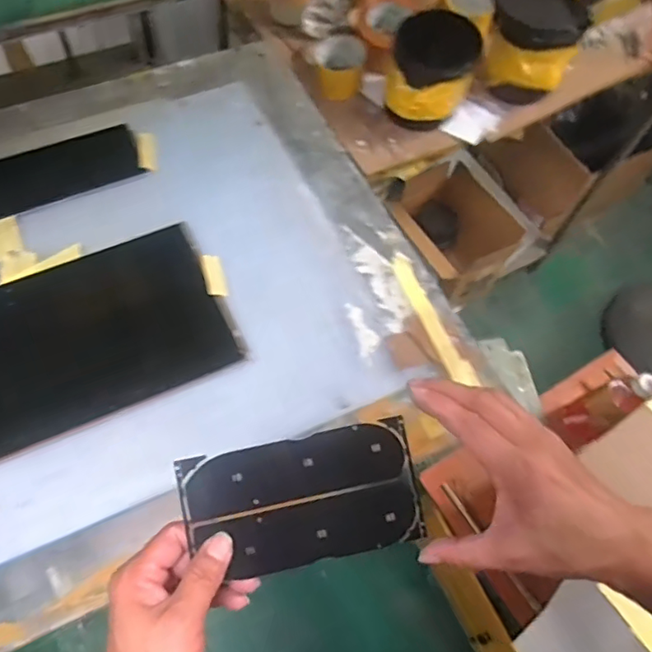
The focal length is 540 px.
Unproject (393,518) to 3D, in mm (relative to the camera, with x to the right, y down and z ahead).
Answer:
(46, 136, 388)

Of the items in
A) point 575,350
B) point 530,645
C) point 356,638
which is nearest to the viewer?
point 530,645

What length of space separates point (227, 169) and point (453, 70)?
35.1cm

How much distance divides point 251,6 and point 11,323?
2.382ft

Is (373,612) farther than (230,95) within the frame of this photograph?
Yes

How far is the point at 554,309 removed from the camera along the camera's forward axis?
5.623 ft

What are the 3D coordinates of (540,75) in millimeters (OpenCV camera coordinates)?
(308, -365, 837)

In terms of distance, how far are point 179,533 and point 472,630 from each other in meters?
0.959

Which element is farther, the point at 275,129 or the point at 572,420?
the point at 572,420

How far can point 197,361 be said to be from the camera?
3.672 ft

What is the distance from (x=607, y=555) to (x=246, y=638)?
116.2 cm

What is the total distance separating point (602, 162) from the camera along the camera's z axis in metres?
1.546

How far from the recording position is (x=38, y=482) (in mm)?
520

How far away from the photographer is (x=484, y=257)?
1.432 m

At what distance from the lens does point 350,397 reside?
0.612 metres

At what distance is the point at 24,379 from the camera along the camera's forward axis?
3.237 feet

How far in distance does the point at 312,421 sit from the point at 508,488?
27.9cm

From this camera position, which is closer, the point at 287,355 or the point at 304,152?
the point at 287,355

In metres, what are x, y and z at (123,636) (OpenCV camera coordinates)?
(-0.119, 0.183, 0.306)

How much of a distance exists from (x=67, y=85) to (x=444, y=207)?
94.5cm

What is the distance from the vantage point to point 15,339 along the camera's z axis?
972 mm

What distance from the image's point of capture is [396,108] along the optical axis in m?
0.815

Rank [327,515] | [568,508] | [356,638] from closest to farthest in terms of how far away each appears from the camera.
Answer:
1. [568,508]
2. [327,515]
3. [356,638]
